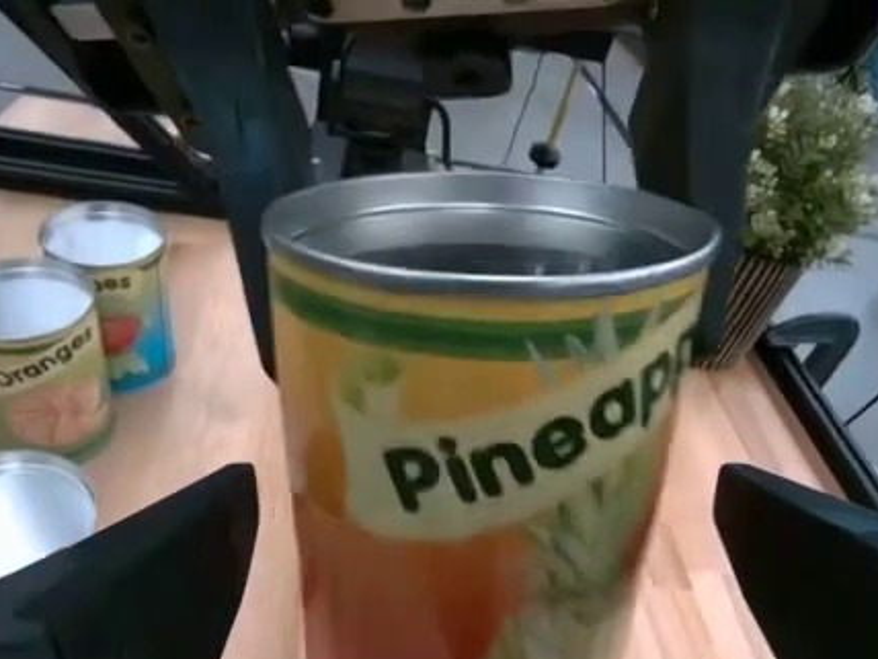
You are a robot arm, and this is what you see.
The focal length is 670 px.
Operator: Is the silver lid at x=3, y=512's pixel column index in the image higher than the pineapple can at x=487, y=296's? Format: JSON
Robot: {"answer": "no"}
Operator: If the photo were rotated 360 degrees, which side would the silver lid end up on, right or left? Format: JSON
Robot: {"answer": "left"}
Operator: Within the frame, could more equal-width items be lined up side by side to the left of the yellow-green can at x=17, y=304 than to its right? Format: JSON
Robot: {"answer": "no"}
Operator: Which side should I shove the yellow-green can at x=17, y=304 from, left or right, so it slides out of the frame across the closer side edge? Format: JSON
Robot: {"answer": "right"}
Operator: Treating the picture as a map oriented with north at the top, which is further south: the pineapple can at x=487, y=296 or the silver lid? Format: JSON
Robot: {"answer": "the silver lid"}
